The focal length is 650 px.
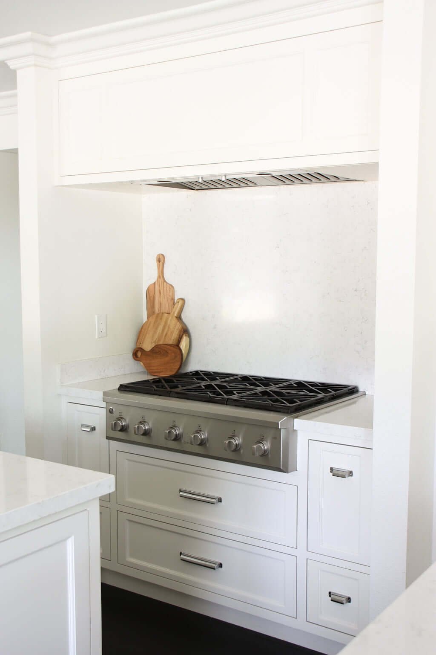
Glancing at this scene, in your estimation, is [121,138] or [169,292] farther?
[169,292]

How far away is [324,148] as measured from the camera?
7.34 feet

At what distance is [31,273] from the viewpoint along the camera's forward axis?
2.89 m

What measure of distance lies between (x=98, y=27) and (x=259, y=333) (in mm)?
1468

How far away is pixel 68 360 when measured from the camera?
3.04 meters

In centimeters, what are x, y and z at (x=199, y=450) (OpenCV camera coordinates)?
(-7, 47, 247)

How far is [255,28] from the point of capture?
234 centimetres

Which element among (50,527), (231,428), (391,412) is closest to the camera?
(50,527)

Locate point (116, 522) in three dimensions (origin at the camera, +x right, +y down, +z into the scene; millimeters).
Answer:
(-440, 843, 2807)

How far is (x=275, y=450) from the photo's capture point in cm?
224

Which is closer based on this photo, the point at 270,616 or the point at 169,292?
the point at 270,616

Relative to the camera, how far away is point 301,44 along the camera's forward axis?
2.25 meters

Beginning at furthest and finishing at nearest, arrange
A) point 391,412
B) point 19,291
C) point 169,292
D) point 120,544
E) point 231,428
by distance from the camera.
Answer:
point 19,291 > point 169,292 > point 120,544 > point 231,428 > point 391,412

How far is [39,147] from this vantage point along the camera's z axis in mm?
2871

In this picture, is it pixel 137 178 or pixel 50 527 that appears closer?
pixel 50 527

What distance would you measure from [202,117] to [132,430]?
1.28 m

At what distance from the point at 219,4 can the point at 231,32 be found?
0.36 ft

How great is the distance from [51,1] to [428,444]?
2085 millimetres

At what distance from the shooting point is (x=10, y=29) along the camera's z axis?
2635 mm

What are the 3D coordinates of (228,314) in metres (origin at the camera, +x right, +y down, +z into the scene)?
(0.05, -0.06, 3.14)

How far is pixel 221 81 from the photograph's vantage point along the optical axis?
2447 mm

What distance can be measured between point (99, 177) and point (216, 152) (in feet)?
2.03

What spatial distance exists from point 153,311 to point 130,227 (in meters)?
0.45
